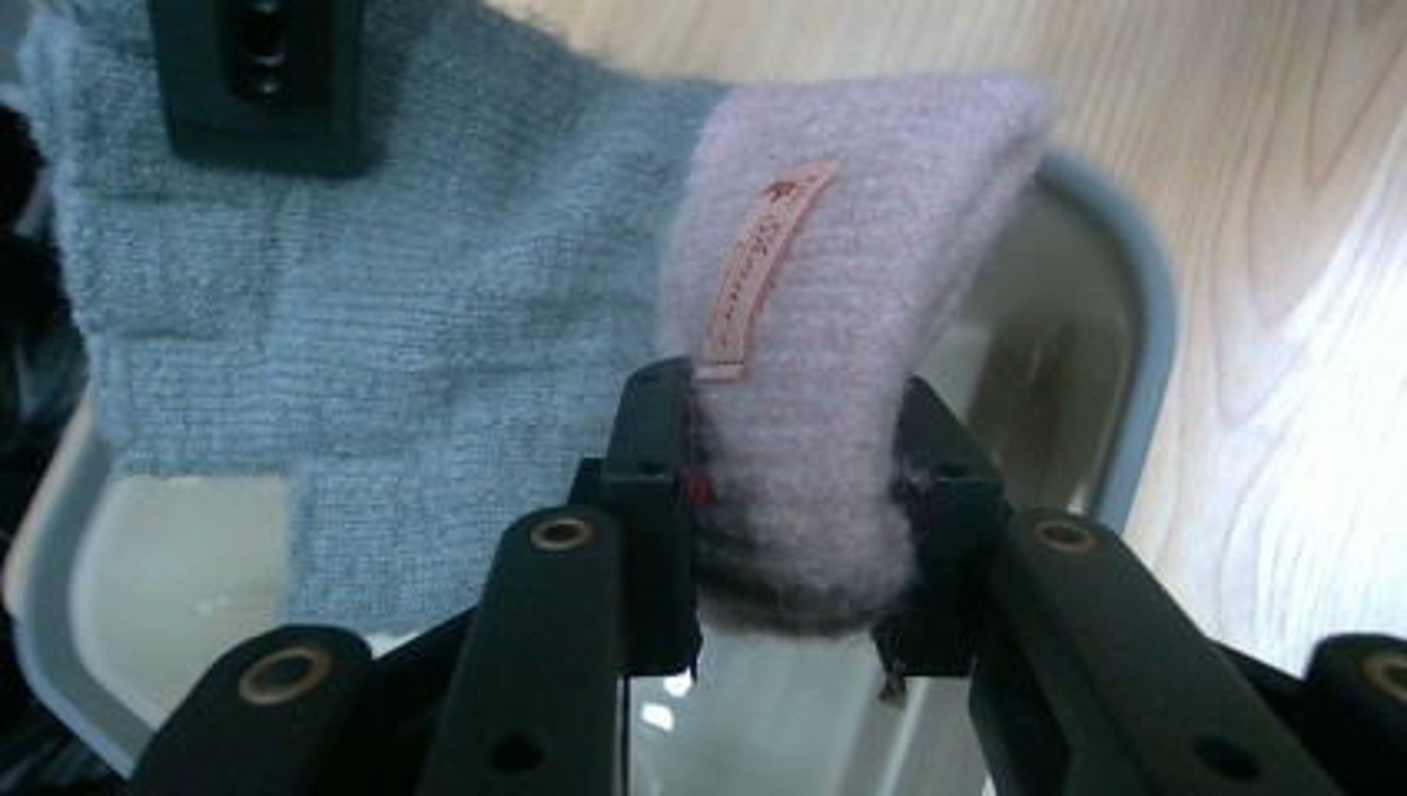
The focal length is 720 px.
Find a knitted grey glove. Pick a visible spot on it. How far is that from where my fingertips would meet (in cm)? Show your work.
Where the fingertips would meet: at (765, 446), depth ≈ 11.4 cm
Knitted grey glove: at (333, 300), depth ≈ 10.9 cm
Ahead = object depth − fingertip depth = 10.9 − 11.4 = -0.5 cm
Right of the fingertips ≈ -6.6 cm
Down from the fingertips ≈ -2.2 cm
Straight-line distance = √(ahead² + right² + down²) = √((-0.5)² + (-6.6)² + (-2.2)²) = 7.0 cm
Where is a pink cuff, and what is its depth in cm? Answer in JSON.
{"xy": [831, 383], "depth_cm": 8.9}
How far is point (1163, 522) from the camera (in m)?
0.182
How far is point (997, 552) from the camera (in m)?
0.074
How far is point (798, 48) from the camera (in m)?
0.254
